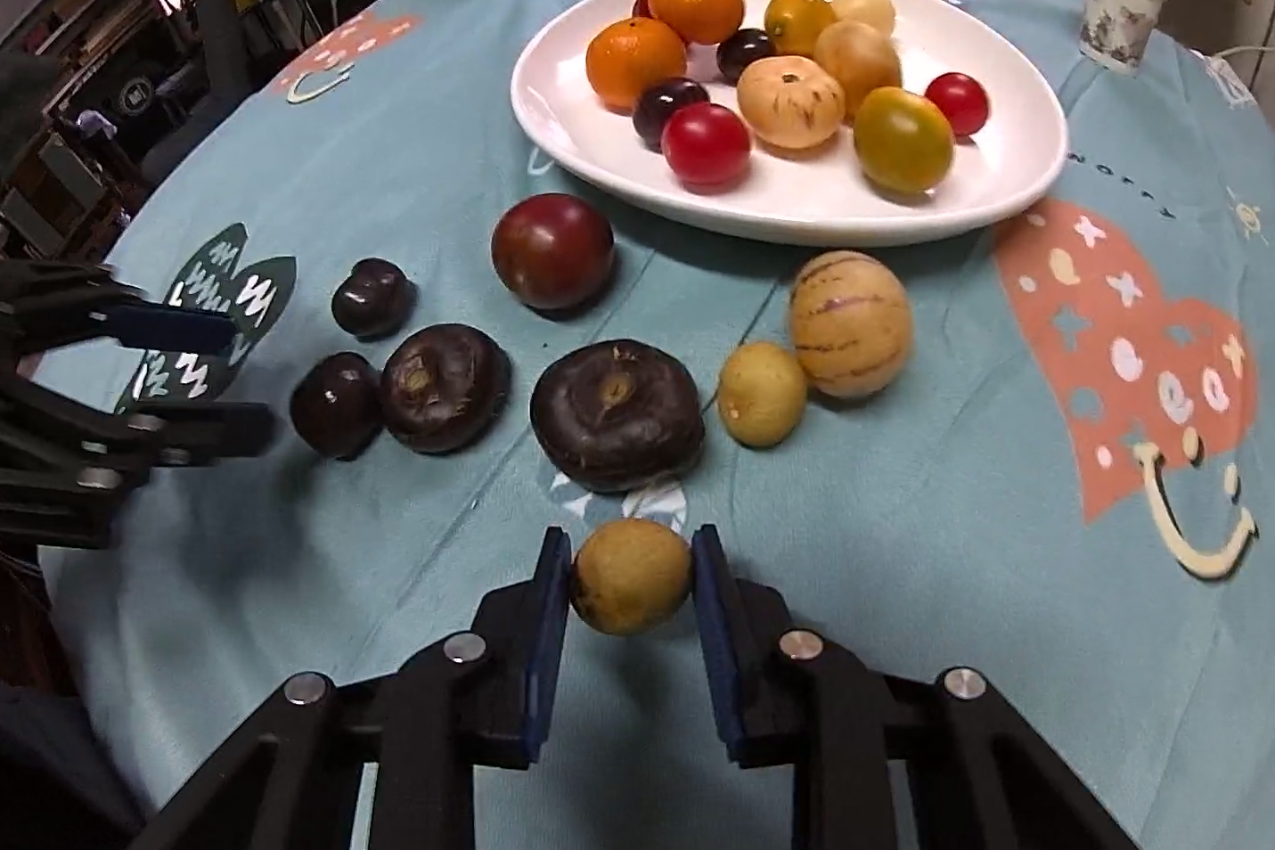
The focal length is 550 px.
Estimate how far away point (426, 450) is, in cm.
16.2
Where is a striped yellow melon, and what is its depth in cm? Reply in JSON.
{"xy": [850, 323], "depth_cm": 12.9}
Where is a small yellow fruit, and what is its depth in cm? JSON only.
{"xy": [763, 392], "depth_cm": 14.0}
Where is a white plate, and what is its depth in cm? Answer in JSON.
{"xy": [1025, 179], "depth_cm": 15.2}
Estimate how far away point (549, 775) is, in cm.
11.9
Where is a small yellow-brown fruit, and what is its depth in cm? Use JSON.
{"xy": [632, 576], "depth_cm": 10.5}
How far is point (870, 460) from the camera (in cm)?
14.7
